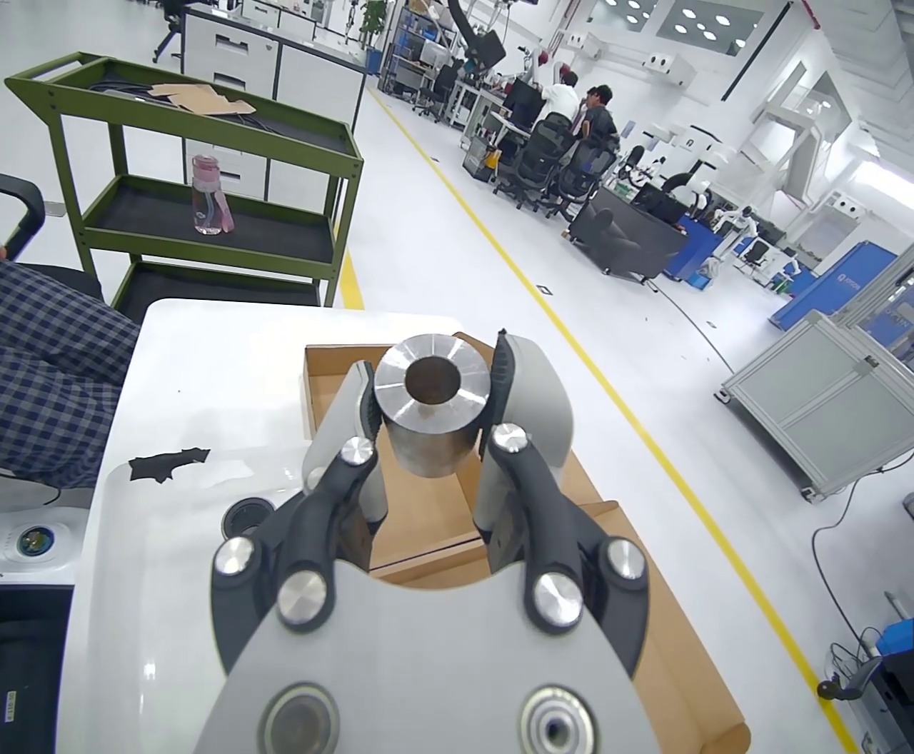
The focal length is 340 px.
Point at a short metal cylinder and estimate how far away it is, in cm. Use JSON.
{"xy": [433, 383], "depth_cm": 12.5}
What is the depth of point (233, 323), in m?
0.574
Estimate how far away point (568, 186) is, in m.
3.773
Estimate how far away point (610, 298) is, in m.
2.867
